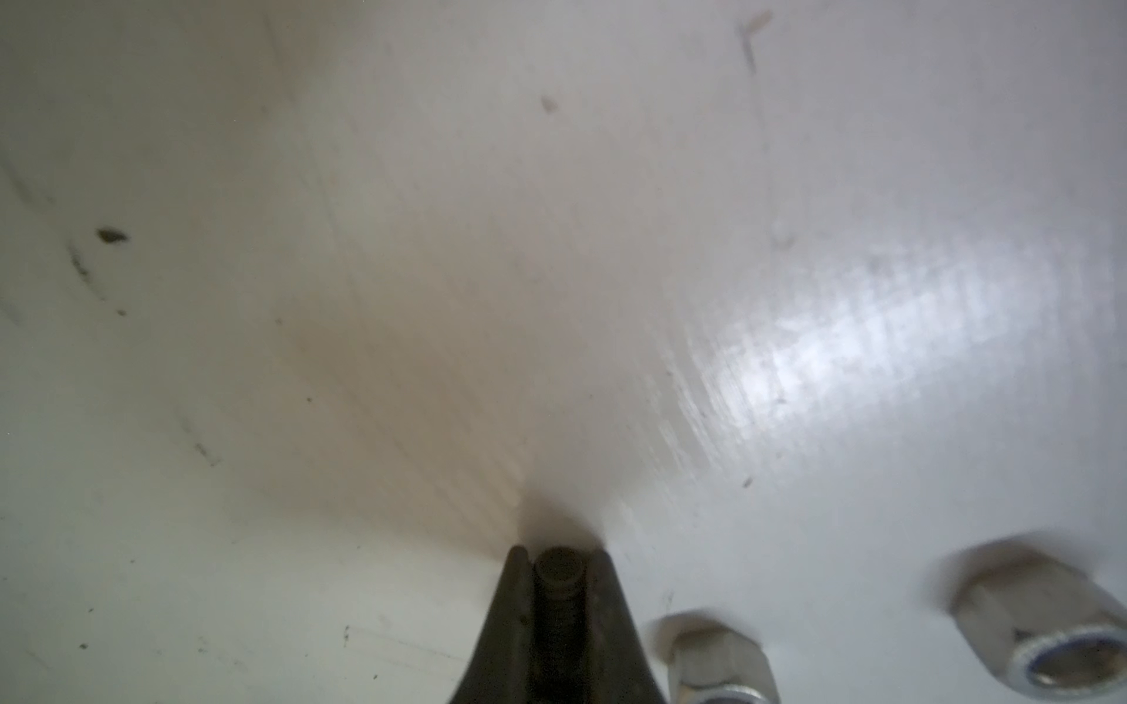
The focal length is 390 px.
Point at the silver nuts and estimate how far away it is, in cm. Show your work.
Position in the image: (719, 664)
Edge pixels: (668, 663), (768, 663)
Size in the image = 768 − 668 = 100 px
Actual size ≈ 2.5 cm
Depth = focal length × actual size ÷ size in the image = 390 × 2.5 ÷ 100 = 9.8 cm
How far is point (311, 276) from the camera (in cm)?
7.8
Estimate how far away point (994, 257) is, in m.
0.061
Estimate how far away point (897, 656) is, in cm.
10.2
